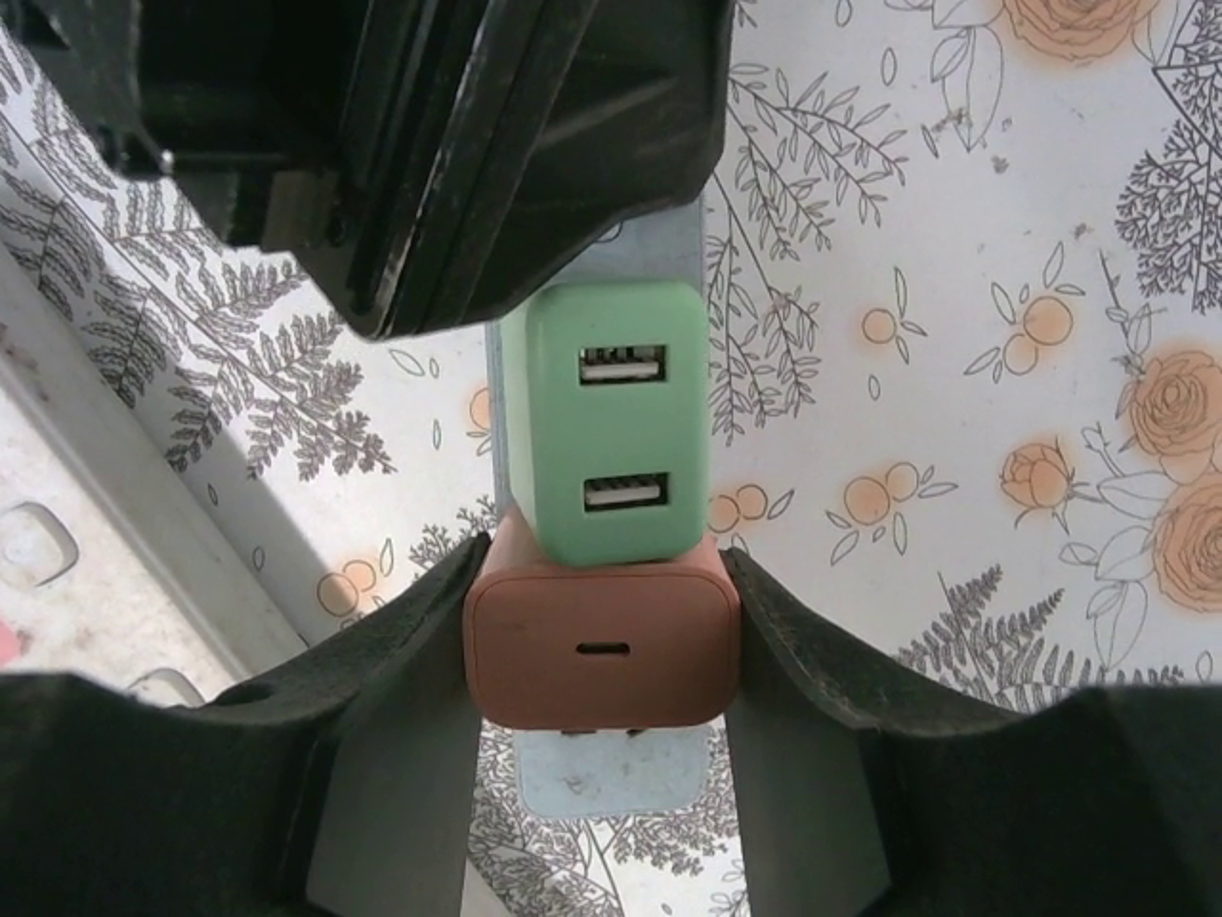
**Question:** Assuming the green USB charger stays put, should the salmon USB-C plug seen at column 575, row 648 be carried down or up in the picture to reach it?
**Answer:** up

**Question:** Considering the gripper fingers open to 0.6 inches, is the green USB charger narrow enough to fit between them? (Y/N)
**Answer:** N

